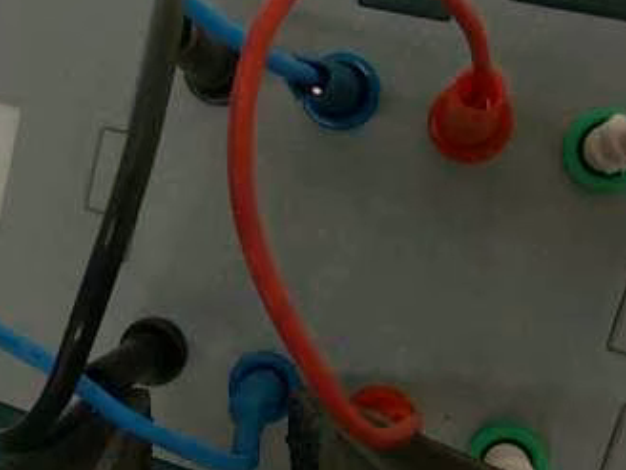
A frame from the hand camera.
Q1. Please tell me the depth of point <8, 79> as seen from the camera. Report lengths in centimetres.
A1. It's roughly 16.1 centimetres from the lens.

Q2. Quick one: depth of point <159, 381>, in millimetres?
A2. The camera is 156 millimetres from point <159, 381>.

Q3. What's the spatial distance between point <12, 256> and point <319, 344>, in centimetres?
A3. Estimated: 6.6 centimetres.

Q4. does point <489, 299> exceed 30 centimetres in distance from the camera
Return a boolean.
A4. False

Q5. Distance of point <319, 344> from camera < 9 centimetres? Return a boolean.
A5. False

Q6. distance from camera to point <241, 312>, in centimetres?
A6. About 15.7 centimetres.

